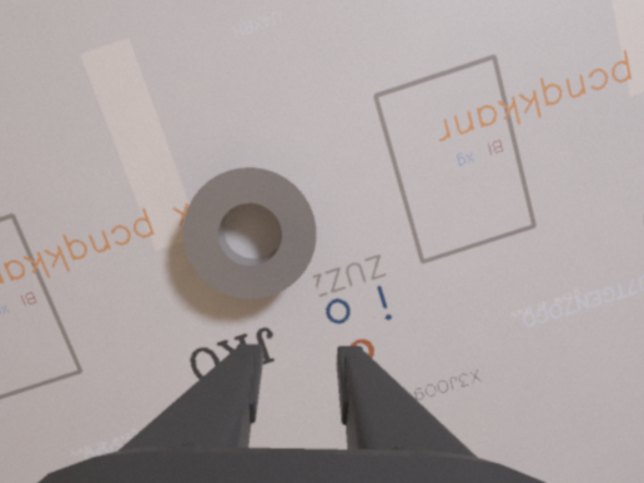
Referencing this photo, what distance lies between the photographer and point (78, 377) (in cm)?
24.4

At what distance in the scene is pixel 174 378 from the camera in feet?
0.814

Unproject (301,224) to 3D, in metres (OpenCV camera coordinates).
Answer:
(-0.011, -0.009, 0.219)

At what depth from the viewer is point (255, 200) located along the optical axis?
21.6 centimetres

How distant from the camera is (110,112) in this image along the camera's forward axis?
222mm

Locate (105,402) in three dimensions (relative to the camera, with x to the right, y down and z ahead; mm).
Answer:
(-125, 93, 247)

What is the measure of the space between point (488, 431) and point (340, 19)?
0.248 metres

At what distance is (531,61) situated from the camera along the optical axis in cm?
23.3

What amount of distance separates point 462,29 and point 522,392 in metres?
0.207

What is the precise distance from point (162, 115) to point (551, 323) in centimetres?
24.5

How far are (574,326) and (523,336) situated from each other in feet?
0.099

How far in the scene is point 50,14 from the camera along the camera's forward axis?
21.2cm

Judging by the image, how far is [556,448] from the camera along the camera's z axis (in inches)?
10.74

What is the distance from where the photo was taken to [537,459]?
27.3cm

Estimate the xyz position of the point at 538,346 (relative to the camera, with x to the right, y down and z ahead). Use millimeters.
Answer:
(125, 61, 261)

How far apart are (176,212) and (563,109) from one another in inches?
8.44

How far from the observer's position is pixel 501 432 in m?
0.268
